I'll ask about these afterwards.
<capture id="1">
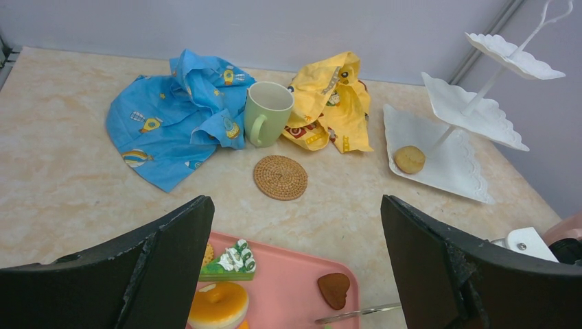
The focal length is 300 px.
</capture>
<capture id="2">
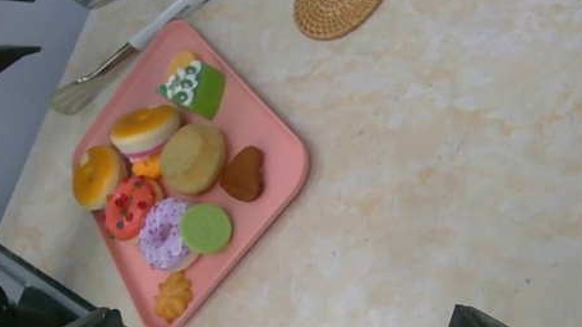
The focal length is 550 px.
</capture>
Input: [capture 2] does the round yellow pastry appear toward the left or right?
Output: left
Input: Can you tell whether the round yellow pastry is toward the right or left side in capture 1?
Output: right
